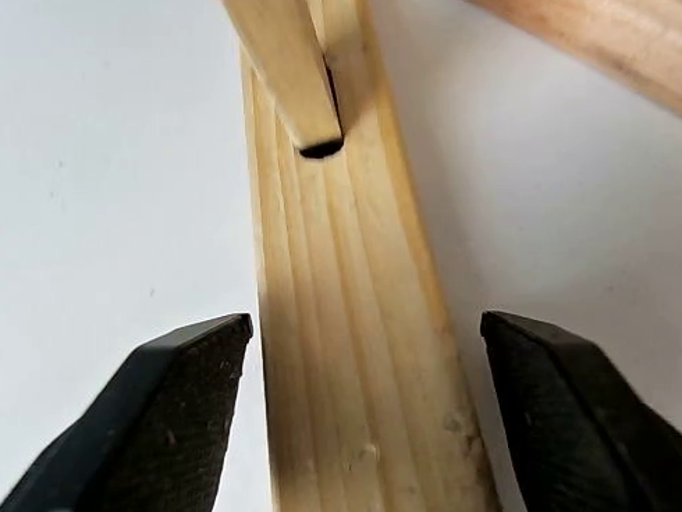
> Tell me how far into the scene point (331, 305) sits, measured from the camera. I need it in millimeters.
around 91 mm
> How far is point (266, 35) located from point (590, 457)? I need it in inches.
around 3.3 in
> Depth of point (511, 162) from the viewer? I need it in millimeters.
around 121 mm
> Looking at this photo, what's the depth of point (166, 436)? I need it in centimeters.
around 6.2 cm
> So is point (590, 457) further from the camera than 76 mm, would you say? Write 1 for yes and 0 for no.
0
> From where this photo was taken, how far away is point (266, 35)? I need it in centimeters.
around 7.9 cm
